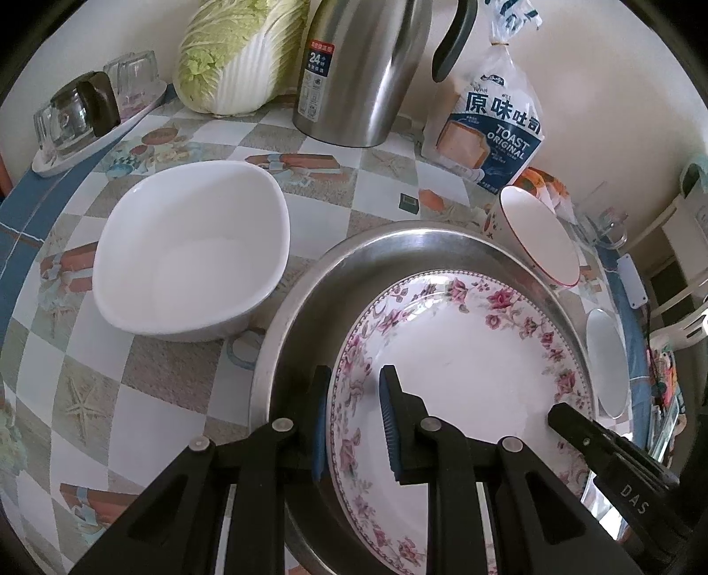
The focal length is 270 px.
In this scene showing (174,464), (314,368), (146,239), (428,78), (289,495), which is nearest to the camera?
(174,464)

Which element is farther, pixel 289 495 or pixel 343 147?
pixel 343 147

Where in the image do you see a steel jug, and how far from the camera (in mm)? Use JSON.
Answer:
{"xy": [358, 71], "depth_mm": 195}

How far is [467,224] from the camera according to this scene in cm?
26.1

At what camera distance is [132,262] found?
0.401 feet

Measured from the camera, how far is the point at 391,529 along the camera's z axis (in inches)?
3.80

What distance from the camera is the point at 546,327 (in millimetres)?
160

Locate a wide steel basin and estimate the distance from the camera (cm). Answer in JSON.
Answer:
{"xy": [309, 319], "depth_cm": 11.8}

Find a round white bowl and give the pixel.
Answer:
(606, 362)

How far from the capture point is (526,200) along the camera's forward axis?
0.225m

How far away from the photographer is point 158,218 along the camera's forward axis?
0.450 feet

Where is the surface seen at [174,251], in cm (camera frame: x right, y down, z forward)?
(-13.3, -4.0, 16.9)

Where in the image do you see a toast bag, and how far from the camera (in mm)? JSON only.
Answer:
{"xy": [491, 128], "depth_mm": 229}

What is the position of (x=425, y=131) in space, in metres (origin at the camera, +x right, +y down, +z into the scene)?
(0.092, -0.217, 0.283)

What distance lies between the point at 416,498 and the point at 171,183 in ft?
0.753

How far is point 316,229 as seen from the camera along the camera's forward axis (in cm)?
20.8

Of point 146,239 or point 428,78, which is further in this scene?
point 428,78

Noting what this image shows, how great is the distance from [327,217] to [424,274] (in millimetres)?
104

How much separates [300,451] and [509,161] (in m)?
0.351

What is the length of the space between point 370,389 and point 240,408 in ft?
0.254

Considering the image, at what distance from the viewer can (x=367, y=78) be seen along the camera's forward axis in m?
0.203

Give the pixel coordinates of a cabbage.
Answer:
[234,48]

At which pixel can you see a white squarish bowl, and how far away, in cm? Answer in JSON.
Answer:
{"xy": [190, 252], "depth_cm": 17.2}
